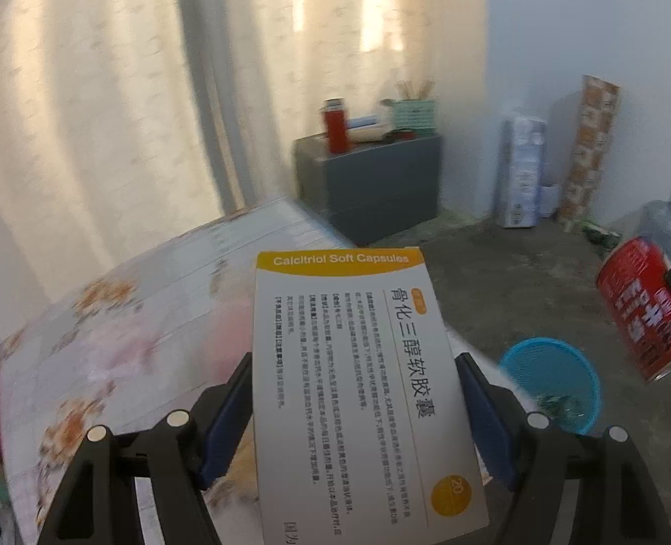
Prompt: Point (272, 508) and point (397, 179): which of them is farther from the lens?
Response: Point (397, 179).

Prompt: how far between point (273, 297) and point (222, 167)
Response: Approx. 97.2 cm.

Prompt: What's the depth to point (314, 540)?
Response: Approx. 6.4 cm.

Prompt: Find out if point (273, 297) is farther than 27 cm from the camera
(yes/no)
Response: No.

